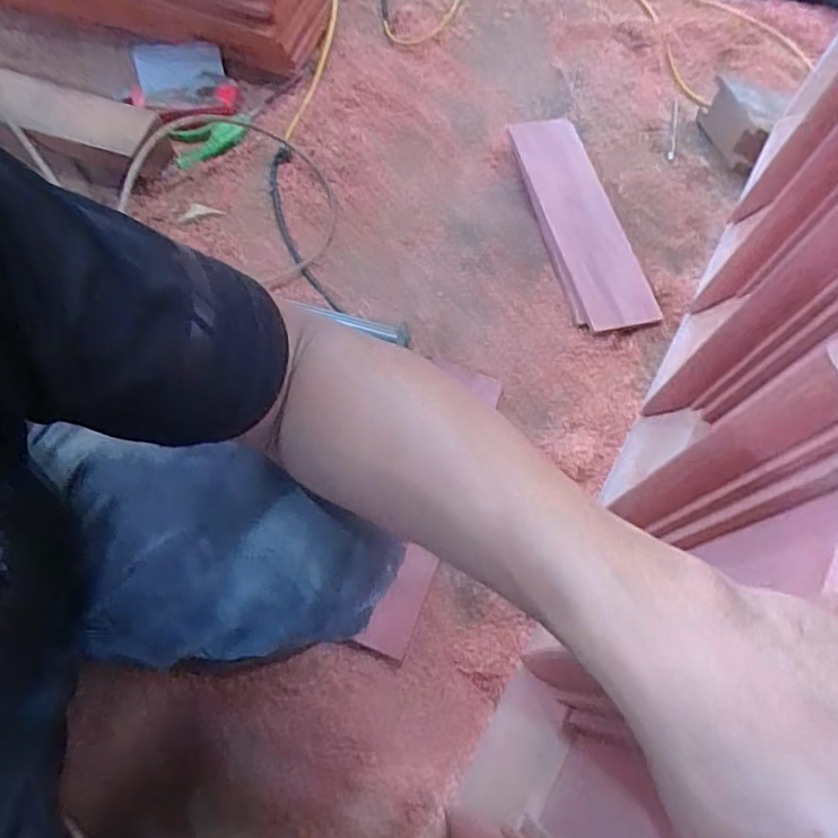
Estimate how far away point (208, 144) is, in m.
0.914
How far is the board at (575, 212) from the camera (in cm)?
91.0
